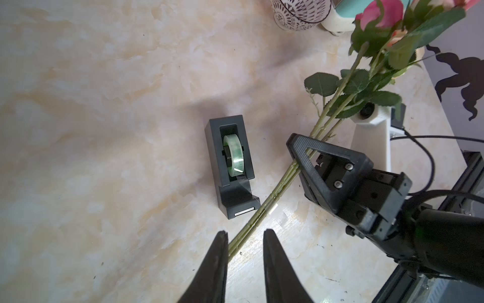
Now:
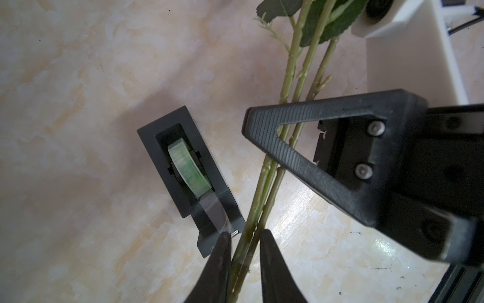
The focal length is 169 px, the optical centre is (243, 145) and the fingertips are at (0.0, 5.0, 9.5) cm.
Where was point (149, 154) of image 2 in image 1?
[212, 137]
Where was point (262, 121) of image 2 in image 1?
[301, 141]
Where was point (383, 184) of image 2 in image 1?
[345, 193]
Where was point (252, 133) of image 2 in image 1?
[295, 145]
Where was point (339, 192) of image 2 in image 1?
[325, 189]
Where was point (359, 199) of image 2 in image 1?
[333, 196]
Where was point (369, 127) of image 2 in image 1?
[346, 165]
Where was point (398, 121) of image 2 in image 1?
[359, 167]
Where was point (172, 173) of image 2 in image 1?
[223, 155]
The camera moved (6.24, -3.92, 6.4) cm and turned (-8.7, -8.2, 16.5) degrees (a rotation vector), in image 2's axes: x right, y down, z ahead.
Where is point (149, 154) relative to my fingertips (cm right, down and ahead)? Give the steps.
Match in image 1: (212, 137)
Lens distortion: small
Without the rotation = (212, 137) rotated by (8.7, 8.2, -16.5) degrees = (231, 117)
Disparity in x = 231 - 149 = 82 px
Pixels from centre = 231 - 243 = -12 px
Depth = (focal length × move right - pixels from centre × move ahead) / disparity = (169 × 6.24 - (-12) × 6.4) / 82 = (1054.56 - (-76.8)) / 82 = 1131.36 / 82 = 13.8 cm
Right of the camera = (x - centre x) × depth / focal length = (149 - 243) × 13.8 / 169 = -7.7 cm
Down from the camera = (y - centre y) × depth / focal length = (154 - 145) × 13.8 / 169 = 0.7 cm
Offset = (right, down, depth) - fingertips = (-7.7, 0.7, 13.8) - (0.0, 5.0, 9.5) = (-7.7, -4.3, 4.3) cm
Is that point where the fingertips would close? no
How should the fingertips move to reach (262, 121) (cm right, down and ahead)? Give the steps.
Match in image 1: (301, 141)
Lens distortion: small
Without the rotation = (301, 141) rotated by (8.7, 8.2, -16.5) degrees = (323, 93)
Disparity in x = 323 - 262 = 61 px
Pixels from centre = 323 - 243 = 80 px
Depth = (focal length × move right - pixels from centre × move ahead) / disparity = (169 × 6.24 - 80 × 6.4) / 61 = (1054.56 - 512) / 61 = 542.56 / 61 = 8.9 cm
Right of the camera = (x - centre x) × depth / focal length = (262 - 243) × 8.9 / 169 = 1.0 cm
Down from the camera = (y - centre y) × depth / focal length = (121 - 145) × 8.9 / 169 = -1.3 cm
Offset = (right, down, depth) - fingertips = (1.0, -1.3, 8.9) - (0.0, 5.0, 9.5) = (1.0, -6.3, -0.6) cm
Is that point where the fingertips would close? no
